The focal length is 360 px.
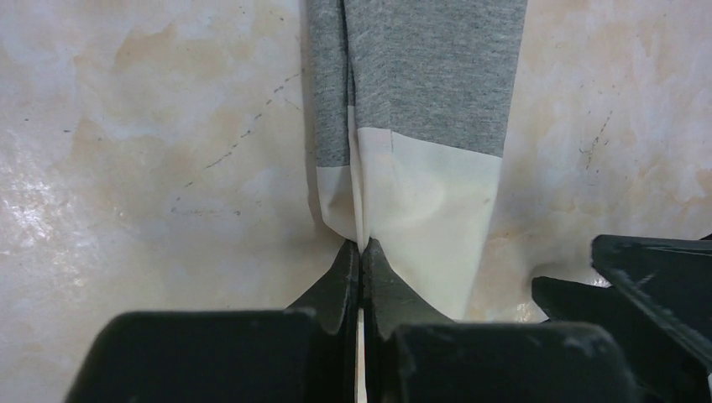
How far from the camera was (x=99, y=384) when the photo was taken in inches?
1.17

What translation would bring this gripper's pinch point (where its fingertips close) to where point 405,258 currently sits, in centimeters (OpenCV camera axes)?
(1.9, 0.5, 1.0)

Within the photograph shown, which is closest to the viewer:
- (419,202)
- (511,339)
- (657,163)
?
(511,339)

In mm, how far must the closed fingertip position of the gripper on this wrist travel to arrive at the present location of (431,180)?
41

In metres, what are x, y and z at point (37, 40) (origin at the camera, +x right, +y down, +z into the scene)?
(-0.096, -0.048, 0.106)

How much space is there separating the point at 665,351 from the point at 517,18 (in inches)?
6.65

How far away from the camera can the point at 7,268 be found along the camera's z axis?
0.12 meters

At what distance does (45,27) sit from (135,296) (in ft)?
0.30

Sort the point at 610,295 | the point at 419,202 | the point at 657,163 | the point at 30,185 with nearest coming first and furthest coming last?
the point at 30,185, the point at 419,202, the point at 610,295, the point at 657,163

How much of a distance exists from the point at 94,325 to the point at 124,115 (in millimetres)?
76

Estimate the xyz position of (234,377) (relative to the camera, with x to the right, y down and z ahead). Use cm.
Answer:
(-1.1, 1.5, 3.0)

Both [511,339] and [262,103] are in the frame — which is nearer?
[511,339]

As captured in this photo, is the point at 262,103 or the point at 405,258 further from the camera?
the point at 405,258

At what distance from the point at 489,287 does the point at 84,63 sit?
7.72 inches

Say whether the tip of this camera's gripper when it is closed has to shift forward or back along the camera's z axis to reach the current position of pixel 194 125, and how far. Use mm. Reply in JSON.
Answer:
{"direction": "back", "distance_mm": 23}

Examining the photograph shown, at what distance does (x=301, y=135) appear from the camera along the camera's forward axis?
0.460 ft

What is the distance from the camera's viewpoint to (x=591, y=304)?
184 millimetres

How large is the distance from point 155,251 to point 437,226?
4.44 inches

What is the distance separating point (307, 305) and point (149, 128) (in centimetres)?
8.7

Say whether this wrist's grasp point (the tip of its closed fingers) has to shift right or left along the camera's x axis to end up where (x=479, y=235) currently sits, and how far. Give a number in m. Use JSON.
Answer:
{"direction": "right", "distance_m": 0.054}

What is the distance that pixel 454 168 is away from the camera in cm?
15.8

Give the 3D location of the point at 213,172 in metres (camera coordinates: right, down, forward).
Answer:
(-0.054, -0.011, 0.132)

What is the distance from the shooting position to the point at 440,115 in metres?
0.15

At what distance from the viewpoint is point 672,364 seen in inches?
6.61

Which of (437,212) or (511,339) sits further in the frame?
(437,212)

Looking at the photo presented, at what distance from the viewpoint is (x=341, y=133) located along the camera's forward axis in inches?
5.27

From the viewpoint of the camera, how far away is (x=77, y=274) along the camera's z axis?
0.406 ft
